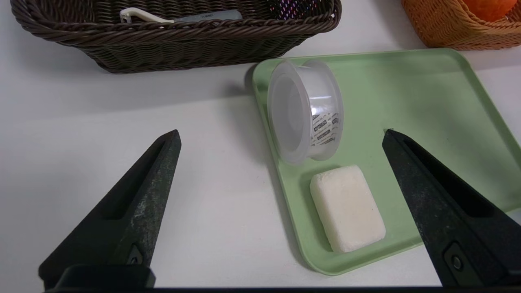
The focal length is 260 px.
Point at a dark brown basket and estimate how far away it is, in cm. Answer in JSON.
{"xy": [66, 27], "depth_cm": 20.3}
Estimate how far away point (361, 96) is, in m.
0.373
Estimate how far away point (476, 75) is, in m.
0.432
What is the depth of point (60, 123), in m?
0.276
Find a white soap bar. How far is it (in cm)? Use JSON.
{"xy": [351, 220], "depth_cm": 27.2}
